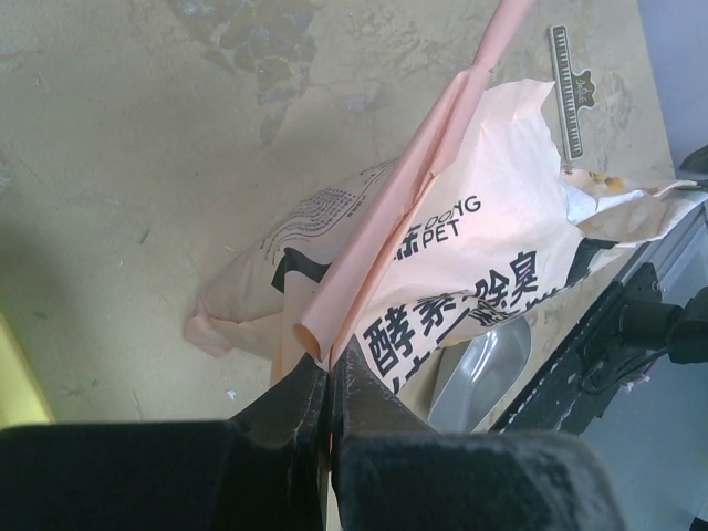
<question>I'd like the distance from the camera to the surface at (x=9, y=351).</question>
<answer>16.9 centimetres or so.</answer>
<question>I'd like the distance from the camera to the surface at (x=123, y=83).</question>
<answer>26.2 centimetres or so.</answer>
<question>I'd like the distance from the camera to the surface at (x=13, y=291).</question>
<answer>24.0 centimetres or so.</answer>
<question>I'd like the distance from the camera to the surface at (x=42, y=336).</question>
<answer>24.8 centimetres or so.</answer>
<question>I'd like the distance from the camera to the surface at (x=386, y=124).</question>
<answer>36.8 centimetres or so.</answer>
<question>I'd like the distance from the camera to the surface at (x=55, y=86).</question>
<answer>24.5 centimetres or so.</answer>
